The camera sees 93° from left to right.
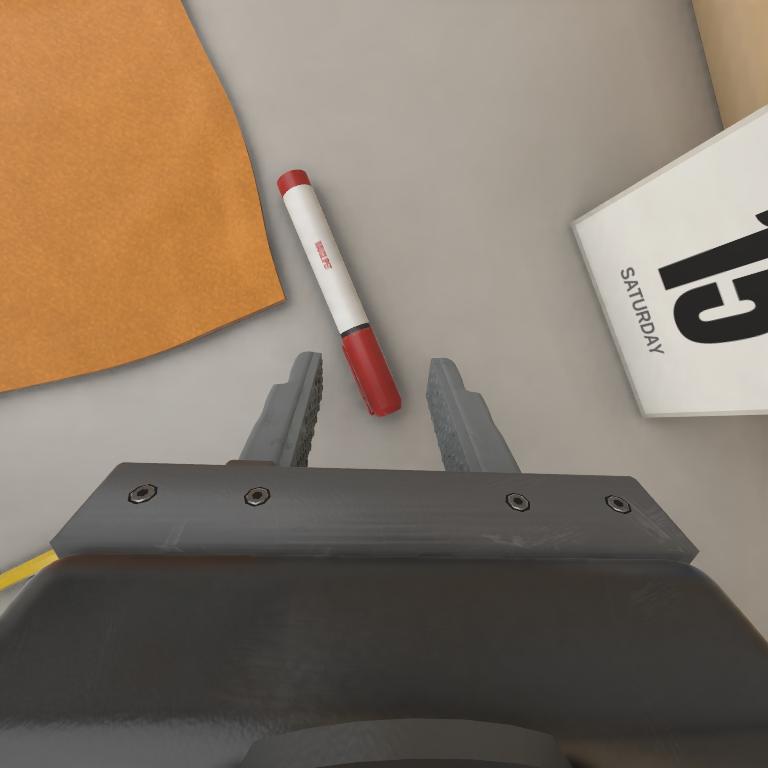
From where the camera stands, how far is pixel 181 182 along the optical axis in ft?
0.627

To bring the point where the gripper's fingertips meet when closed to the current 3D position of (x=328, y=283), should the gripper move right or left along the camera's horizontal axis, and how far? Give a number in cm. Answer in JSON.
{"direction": "left", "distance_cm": 2.5}

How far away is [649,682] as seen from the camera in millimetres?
46

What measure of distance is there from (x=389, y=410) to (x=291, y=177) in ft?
0.426

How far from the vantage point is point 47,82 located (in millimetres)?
184

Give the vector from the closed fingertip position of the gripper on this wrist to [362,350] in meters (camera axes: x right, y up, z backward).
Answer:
(-0.007, 0.013, -0.026)

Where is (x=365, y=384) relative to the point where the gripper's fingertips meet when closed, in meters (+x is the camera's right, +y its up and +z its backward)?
(-0.006, -0.004, -0.029)

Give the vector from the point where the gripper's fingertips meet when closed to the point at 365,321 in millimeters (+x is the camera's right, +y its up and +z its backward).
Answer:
(-6, 29, -30)

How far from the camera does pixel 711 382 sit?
0.191 metres

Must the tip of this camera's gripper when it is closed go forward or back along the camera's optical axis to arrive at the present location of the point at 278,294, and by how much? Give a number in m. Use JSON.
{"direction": "forward", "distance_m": 0.032}

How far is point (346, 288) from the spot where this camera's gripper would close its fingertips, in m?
0.055

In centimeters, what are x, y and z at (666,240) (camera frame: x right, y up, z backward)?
(14.3, 7.3, -18.5)

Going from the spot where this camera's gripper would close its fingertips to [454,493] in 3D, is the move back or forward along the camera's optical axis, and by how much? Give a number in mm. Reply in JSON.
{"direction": "back", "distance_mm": 91}

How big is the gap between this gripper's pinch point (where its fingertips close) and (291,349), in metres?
0.063

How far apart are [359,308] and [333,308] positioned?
0.014 meters

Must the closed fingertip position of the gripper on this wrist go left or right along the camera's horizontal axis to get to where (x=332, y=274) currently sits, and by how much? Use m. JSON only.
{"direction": "left", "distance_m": 0.023}

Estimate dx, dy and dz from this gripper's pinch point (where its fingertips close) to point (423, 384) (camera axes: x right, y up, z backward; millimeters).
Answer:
(27, -4, -49)

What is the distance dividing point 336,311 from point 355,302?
0.011 meters

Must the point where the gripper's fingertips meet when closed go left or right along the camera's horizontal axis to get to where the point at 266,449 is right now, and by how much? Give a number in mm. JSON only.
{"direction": "left", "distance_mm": 28}

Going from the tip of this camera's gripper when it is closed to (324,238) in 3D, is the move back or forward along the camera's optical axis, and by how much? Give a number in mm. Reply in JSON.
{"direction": "forward", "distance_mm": 25}
